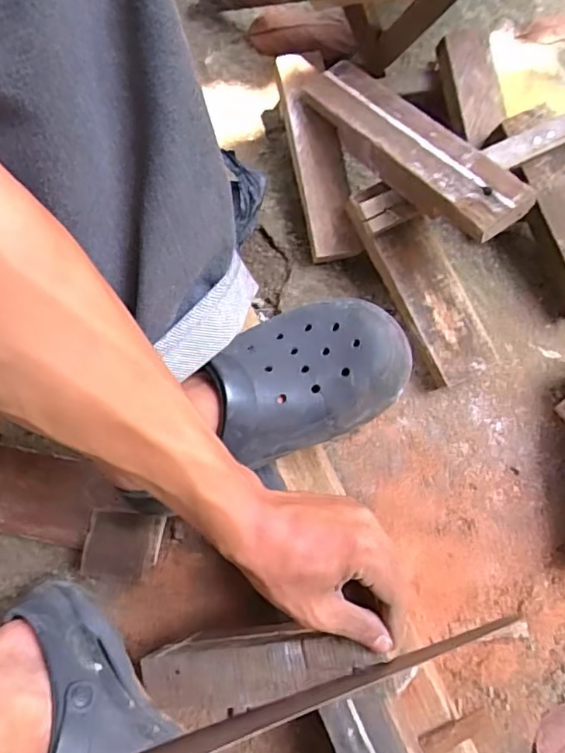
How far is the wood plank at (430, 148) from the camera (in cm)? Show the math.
Edge pixels: (307, 81), (513, 224)
True size ≈ 24.2 cm
Size in pixels = √((513 − 307)² + (224 − 81)²) = 251 px
Focal length ≈ 570 px
Depth = focal length × true size / size in pixels = 570 × 24.2 / 251 = 55.0 cm
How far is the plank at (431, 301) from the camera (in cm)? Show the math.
Edge pixels: (355, 195), (455, 385)
True size ≈ 21.9 cm
Size in pixels = √((455 − 355)² + (385 − 195)²) = 215 px
Depth = focal length × true size / size in pixels = 570 × 21.9 / 215 = 58.1 cm
